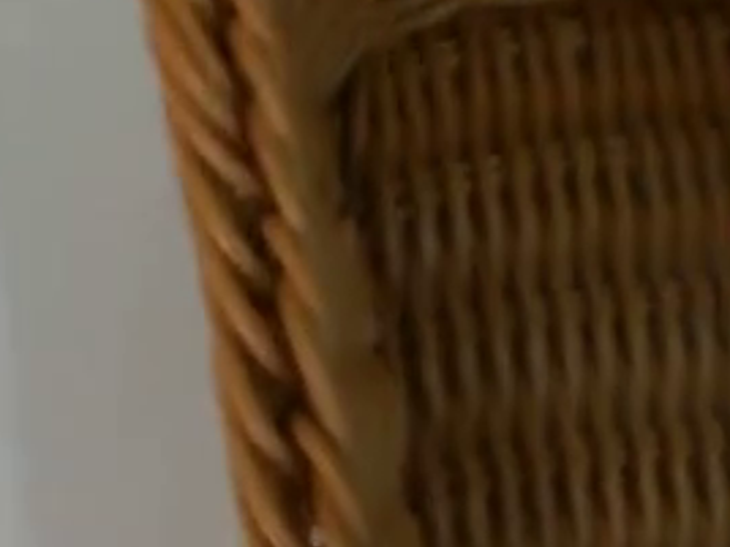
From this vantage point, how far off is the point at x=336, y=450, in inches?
About 7.6 inches from the camera.

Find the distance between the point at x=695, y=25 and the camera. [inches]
The point at x=695, y=25 sits about 10.9 inches away.

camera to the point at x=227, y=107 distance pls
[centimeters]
It's about 20.2 centimeters away.

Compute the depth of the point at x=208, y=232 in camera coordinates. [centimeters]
Looks like 19.9 centimeters.

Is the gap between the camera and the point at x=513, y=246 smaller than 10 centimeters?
Nope.

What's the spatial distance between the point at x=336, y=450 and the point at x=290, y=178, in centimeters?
Just about 3.3 centimeters.

